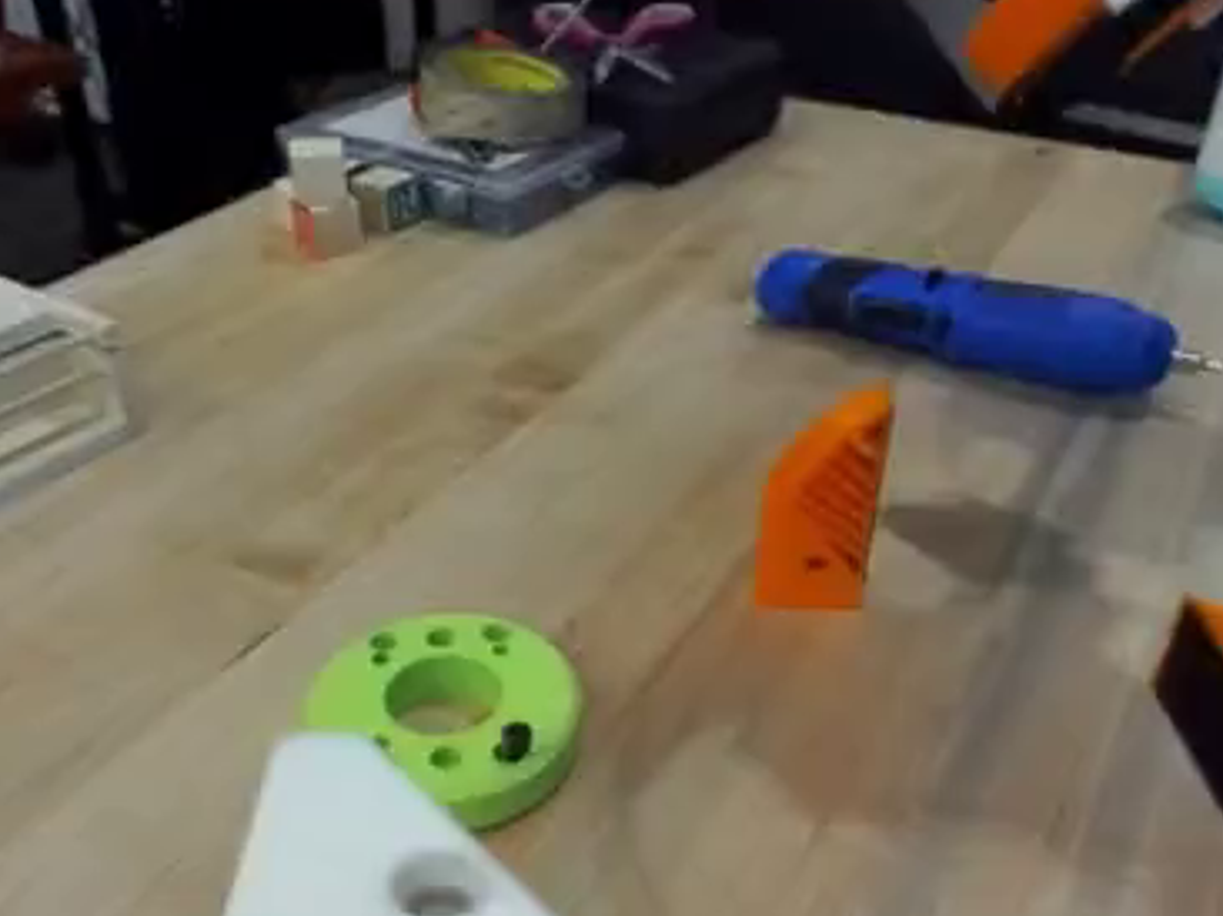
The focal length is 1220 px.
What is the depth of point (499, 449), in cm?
54.7
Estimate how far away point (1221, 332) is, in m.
0.643
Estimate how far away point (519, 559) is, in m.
0.480
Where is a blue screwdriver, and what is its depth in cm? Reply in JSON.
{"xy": [1080, 342], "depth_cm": 56.7}
